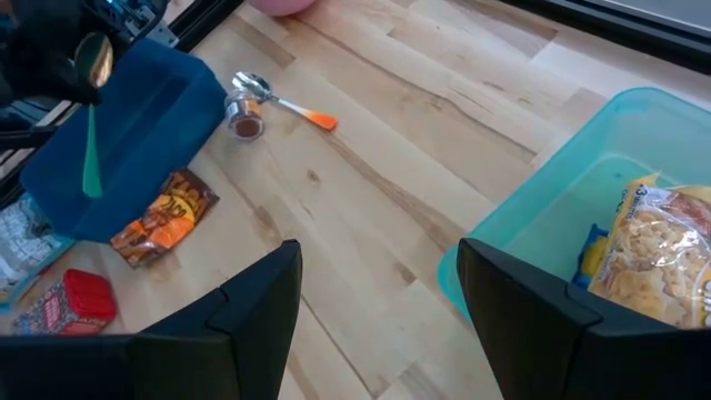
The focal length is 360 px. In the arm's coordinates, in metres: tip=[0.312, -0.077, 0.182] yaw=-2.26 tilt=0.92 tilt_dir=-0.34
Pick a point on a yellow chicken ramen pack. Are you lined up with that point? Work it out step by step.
Yellow chicken ramen pack: pixel (652, 276)
Going straight down, the gripper lands at: (475, 336)
Offset right in the picture ≈ 0.098 m
Offset up in the picture ≈ 0.016 m
Picture right, in the arm's axes = (cos(yaw), sin(yaw)) = (cos(-2.26), sin(-2.26)) = (-0.636, -0.772)
Picture up, in the arm's axes = (-sin(yaw), cos(yaw)) = (0.772, -0.636)
Move = offset right · picture right + offset up · picture up = 0.098 · (-0.636, -0.772) + 0.016 · (0.772, -0.636) = (-0.050, -0.086) m
New position = tip + move = (0.312, -0.077) + (-0.050, -0.086) = (0.262, -0.163) m
Length of the move = √((-0.050)² + (-0.086)²) = 0.099 m
Lined up (within 0.02 m)? 0.099 ≥ 0.02, so no
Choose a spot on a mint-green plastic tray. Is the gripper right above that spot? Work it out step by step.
Mint-green plastic tray: pixel (646, 137)
Going straight down, the gripper lands at: (475, 336)
Offset right in the picture ≈ 0.140 m
Offset up in the picture ≈ 0.126 m
Picture right, in the arm's axes = (cos(yaw), sin(yaw)) = (cos(-2.26), sin(-2.26)) = (-0.636, -0.772)
Picture up, in the arm's axes = (-sin(yaw), cos(yaw)) = (0.772, -0.636)
Move = offset right · picture right + offset up · picture up = 0.140 · (-0.636, -0.772) + 0.126 · (0.772, -0.636) = (0.008, -0.188) m
New position = tip + move = (0.312, -0.077) + (0.008, -0.188) = (0.320, -0.265) m
Length of the move = √(0.008² + (-0.188)²) = 0.188 m
Lined up (within 0.02 m)? 0.188 ≥ 0.02, so no
